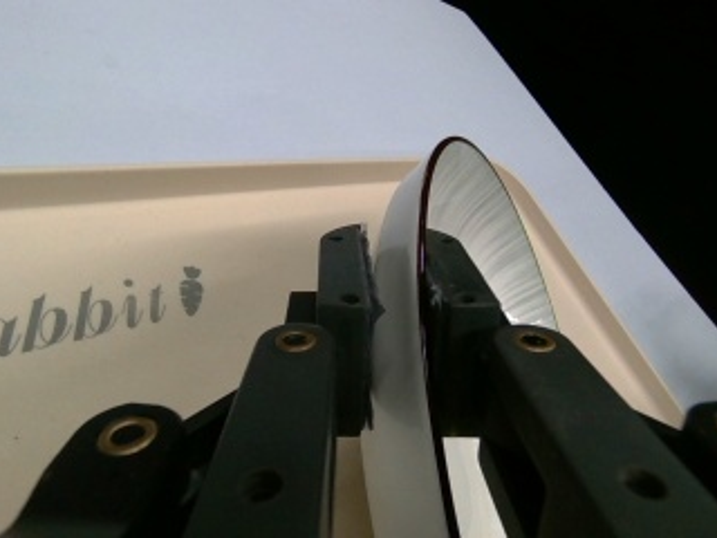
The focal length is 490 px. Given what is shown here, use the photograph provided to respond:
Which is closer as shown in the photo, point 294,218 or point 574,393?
point 574,393

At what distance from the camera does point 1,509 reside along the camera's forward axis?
0.112 m

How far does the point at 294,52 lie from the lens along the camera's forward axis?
11.58 inches

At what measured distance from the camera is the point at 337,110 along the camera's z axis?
0.937ft

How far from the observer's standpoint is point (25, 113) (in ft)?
0.570

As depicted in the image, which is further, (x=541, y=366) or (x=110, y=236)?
(x=110, y=236)

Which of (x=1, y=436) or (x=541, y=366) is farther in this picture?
(x=1, y=436)

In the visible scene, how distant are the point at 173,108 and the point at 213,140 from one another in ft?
0.072

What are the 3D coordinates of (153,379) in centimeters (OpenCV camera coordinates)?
(-6.3, 3.4, 14.7)

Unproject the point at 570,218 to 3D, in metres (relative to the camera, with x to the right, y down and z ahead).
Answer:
(0.170, -0.041, 0.390)

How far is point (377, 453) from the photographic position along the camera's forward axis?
9.0 cm

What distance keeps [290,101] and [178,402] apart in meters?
0.179

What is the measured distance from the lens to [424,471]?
0.077m

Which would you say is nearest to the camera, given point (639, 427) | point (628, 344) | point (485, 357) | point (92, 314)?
point (639, 427)

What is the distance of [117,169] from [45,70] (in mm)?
62

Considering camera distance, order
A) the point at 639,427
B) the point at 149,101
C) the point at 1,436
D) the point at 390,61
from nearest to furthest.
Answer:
the point at 639,427 → the point at 1,436 → the point at 149,101 → the point at 390,61

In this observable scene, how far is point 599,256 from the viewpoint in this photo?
0.382 meters

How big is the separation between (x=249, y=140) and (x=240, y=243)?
0.212ft

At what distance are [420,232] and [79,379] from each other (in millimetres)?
108

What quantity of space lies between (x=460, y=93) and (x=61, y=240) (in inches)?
13.26

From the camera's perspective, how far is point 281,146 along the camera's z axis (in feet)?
0.791

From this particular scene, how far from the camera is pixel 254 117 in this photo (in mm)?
242

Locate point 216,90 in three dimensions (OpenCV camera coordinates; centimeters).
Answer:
(-7.0, -8.8, 23.6)
